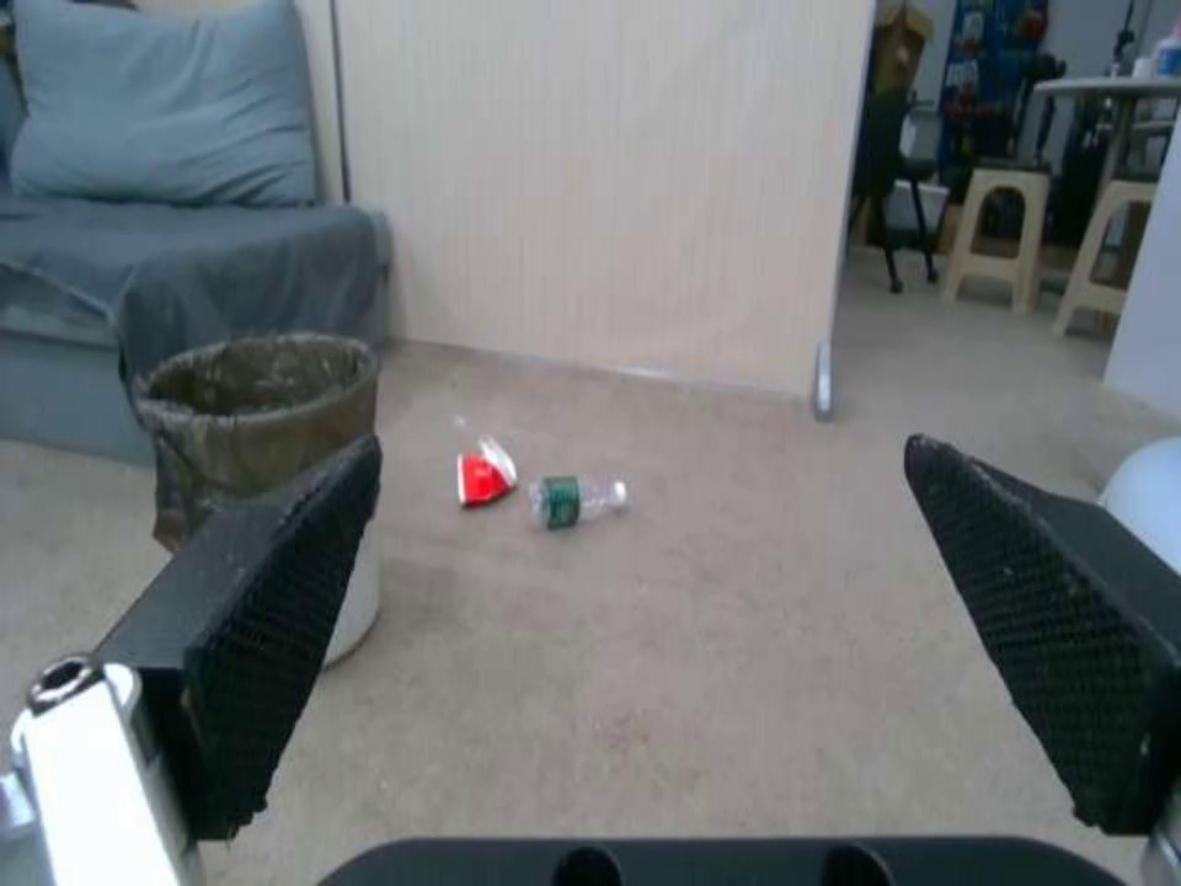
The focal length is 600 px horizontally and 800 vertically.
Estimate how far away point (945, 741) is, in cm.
63.2
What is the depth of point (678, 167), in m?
1.445
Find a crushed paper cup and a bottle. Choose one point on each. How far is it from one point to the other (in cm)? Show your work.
Crushed paper cup: pixel (486, 478), depth ≈ 102.9 cm
Bottle: pixel (560, 500), depth ≈ 93.9 cm
Offset across the image ≈ 13.3 cm
Depth offset = 102.9 - 93.9 = 9.0 cm
Distance = √(offset across the image² + depth offset²) = √(13.3² + 9.0²) = 16.1 cm
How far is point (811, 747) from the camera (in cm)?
61.9
